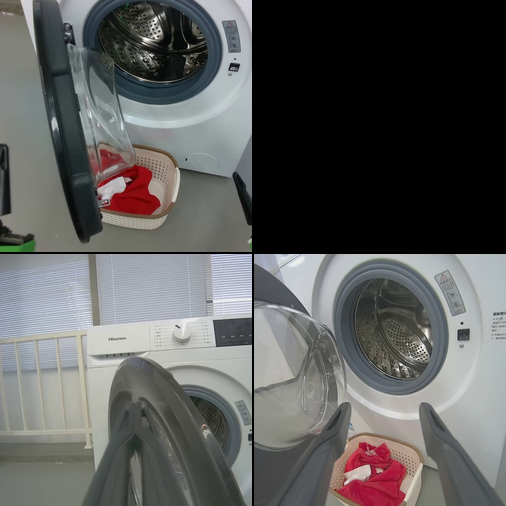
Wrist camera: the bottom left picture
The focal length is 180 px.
width of the dial at x=181, y=332? Answer: About 5.3cm
